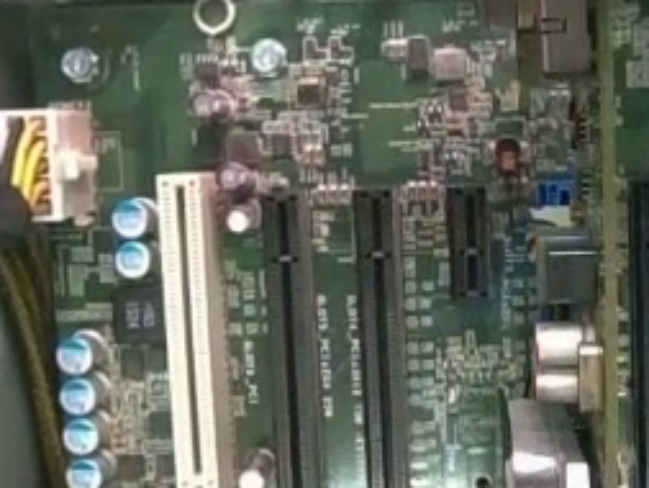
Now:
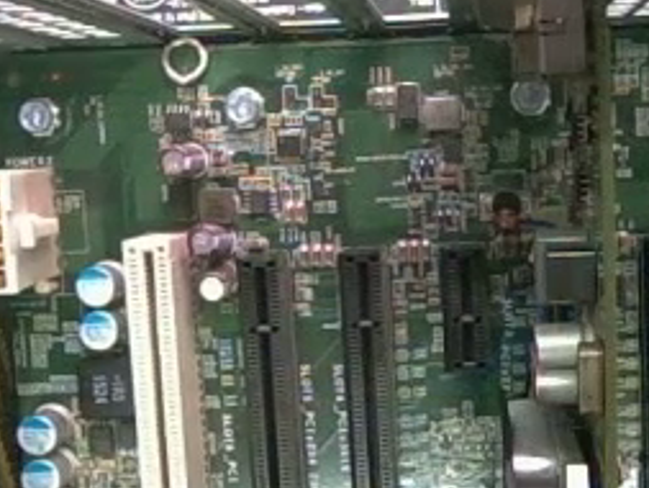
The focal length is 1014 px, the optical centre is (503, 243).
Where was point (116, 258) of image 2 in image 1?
[149, 194]
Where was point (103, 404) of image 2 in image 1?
[135, 329]
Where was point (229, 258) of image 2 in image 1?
[253, 195]
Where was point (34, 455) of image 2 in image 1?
[72, 375]
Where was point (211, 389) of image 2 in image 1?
[234, 317]
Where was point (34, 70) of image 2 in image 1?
[75, 22]
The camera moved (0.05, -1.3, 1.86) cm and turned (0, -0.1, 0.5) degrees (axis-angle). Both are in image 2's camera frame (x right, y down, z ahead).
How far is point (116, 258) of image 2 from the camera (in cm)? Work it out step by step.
In image 1: (149, 194)
Lens distortion: small
Corrected for the turn = (149, 194) rotated by (0, 0.1, -0.5) degrees = (151, 197)
Disparity in y = 197 − 258 = -61 px
Pixels from centre = 197 − 243 = -46 px
Depth = (focal length × move down − pixels from centre × move ahead) / disparity = (1014 × (-1.3) − (-46) × 1.86) / (-61) = (-1318.2 − (-85.56)) / (-61) = -1232.64 / (-61) = 20.2 cm
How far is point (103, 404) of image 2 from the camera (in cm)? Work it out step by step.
In image 1: (135, 329)
Lens distortion: small
Corrected for the turn = (135, 329) rotated by (0, 0.1, -0.5) degrees = (138, 332)
Disparity in y = 332 − 404 = -72 px
Pixels from centre = 332 − 243 = 89 px
Depth = (focal length × move down − pixels from centre × move ahead) / disparity = (1014 × (-1.3) − 89 × 1.86) / (-72) = (-1318.2 − 165.54) / (-72) = -1483.74 / (-72) = 20.6 cm
